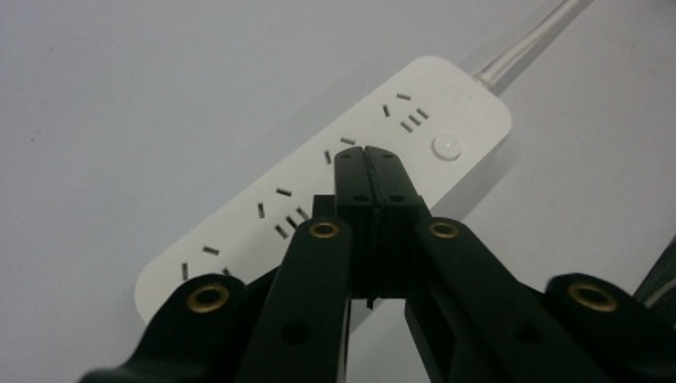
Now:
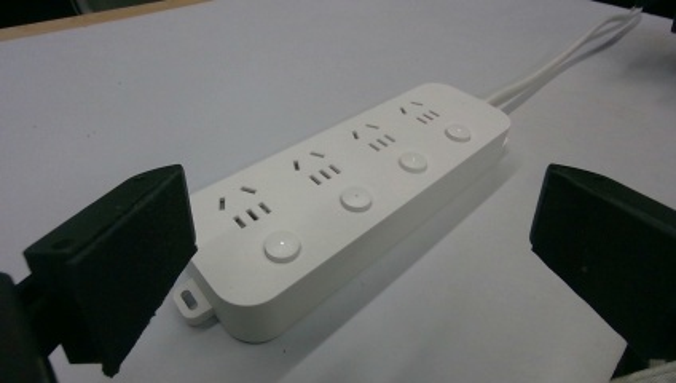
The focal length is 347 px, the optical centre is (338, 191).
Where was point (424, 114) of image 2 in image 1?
[411, 115]
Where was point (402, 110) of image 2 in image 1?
[385, 111]
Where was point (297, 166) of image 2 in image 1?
[262, 211]
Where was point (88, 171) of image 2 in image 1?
[43, 191]
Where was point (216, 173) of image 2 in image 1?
[181, 187]
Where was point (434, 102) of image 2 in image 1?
[425, 93]
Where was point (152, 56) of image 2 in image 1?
out of view
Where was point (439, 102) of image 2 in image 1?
[430, 93]
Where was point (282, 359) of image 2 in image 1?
out of view
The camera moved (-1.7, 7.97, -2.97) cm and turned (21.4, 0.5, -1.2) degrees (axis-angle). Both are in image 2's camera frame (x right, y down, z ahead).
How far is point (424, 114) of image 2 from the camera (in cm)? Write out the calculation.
Match in image 1: (411, 115)
Lens distortion: small
With the camera's turn undone = (411, 115) rotated by (-21.4, -0.5, 1.2) degrees = (407, 248)
Disparity in y = 248 - 114 = 134 px
Pixels from centre = 248 - 191 = 57 px
Depth = (focal length * move down - pixels from centre * move ahead) / disparity = (347 * 7.97 - 57 * (-2.97)) / 134 = (2765.59 - (-169.29)) / 134 = 2934.88 / 134 = 21.9 cm
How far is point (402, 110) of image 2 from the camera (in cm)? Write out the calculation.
Match in image 1: (385, 111)
Lens distortion: small
With the camera's turn undone = (385, 111) rotated by (-21.4, -0.5, 1.2) degrees = (382, 243)
Disparity in y = 243 - 110 = 133 px
Pixels from centre = 243 - 191 = 52 px
Depth = (focal length * move down - pixels from centre * move ahead) / disparity = (347 * 7.97 - 52 * (-2.97)) / 133 = (2765.59 - (-154.44)) / 133 = 2920.03 / 133 = 22.0 cm
